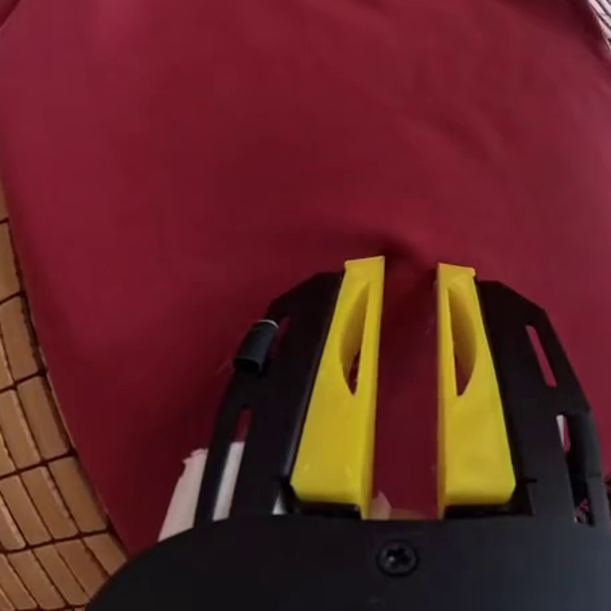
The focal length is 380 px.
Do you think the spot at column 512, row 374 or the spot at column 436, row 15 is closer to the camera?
The spot at column 512, row 374.
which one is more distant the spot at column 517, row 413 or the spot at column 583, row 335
The spot at column 583, row 335.
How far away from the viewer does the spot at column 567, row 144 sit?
180 millimeters.
